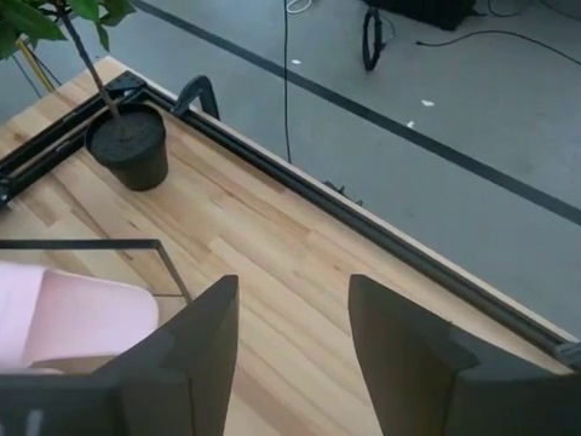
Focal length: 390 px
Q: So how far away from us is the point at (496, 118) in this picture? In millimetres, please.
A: That's 1899 millimetres.
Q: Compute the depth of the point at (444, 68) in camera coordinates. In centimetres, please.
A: That's 209.5 centimetres.
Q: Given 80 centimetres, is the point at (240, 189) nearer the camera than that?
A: yes
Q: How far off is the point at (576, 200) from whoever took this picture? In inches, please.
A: Its depth is about 64.7 inches.
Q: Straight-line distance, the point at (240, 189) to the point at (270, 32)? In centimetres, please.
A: It's about 200.4 centimetres.
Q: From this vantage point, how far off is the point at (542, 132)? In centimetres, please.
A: Maybe 184.1 centimetres.
